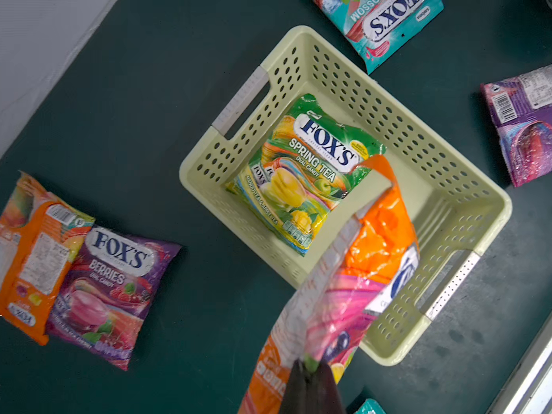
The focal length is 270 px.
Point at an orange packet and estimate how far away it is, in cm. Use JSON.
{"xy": [39, 231], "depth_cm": 33.1}
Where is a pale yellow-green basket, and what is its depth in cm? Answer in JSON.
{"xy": [456, 204], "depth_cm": 33.8}
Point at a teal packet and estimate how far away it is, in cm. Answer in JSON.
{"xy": [377, 25], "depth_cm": 33.7}
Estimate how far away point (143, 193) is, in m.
0.359
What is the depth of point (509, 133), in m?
0.337
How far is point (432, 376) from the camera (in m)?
0.344
